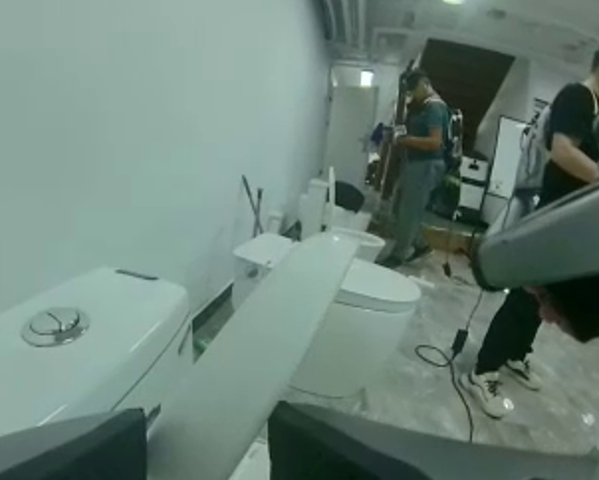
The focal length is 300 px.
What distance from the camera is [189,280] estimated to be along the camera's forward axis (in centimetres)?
118.5

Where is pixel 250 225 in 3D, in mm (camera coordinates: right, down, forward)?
(-301, -96, 1885)

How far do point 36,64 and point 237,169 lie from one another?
3.715ft

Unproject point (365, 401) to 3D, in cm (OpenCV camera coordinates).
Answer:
(29.0, 62.8, 113.2)

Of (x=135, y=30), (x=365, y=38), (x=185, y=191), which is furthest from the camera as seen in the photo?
(x=365, y=38)

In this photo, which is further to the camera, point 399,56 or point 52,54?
point 399,56

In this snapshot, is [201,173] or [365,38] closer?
[201,173]

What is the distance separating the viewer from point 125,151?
0.681 m

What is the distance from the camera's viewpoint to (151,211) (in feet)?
2.755

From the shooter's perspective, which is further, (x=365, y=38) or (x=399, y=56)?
(x=399, y=56)

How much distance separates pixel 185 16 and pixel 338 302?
1047 mm

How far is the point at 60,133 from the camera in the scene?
46.4cm

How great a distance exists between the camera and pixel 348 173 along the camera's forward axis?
526.0 centimetres

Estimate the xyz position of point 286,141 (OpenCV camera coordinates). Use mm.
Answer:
(-84, -796, 2433)

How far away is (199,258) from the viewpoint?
1.237 meters

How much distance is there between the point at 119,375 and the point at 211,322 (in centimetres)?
130.6

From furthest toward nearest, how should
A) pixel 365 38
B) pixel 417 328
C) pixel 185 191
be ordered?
pixel 365 38 → pixel 417 328 → pixel 185 191

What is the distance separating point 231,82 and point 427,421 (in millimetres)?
1612

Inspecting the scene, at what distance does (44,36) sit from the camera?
14.58 inches

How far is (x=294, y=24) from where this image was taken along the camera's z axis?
2119 millimetres

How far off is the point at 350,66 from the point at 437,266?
11.209 ft

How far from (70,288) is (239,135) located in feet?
4.217

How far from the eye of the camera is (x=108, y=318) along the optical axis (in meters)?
0.258
